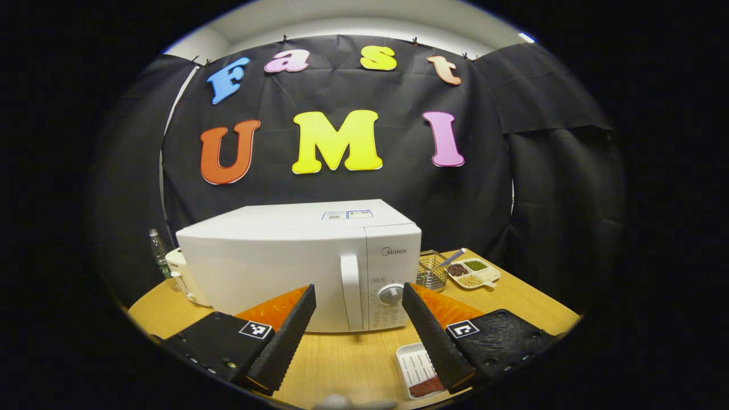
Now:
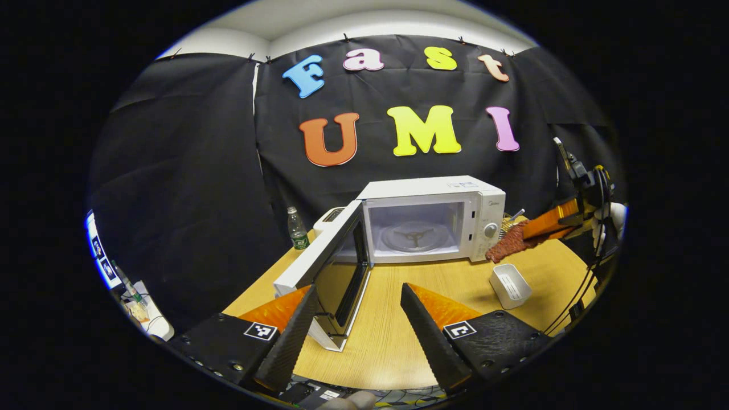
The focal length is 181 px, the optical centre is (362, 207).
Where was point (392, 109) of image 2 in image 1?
[301, 115]
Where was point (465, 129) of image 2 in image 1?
[391, 139]
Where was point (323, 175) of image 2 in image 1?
[214, 194]
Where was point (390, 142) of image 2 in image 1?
[291, 155]
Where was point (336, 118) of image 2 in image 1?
[236, 127]
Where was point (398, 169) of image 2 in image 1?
[298, 190]
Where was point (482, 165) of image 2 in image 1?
[408, 186]
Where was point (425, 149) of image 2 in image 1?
[333, 165]
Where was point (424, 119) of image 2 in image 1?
[337, 127]
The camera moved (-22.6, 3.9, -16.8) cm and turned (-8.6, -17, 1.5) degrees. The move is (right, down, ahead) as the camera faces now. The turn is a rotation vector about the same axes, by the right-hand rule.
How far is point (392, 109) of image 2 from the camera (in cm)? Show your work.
Match in image 1: (301, 115)
Lens distortion: too large to triangulate
Depth: about 74.6 cm
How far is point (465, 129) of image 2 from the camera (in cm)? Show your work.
Match in image 1: (391, 139)
Lens distortion: too large to triangulate
Depth: about 72.5 cm
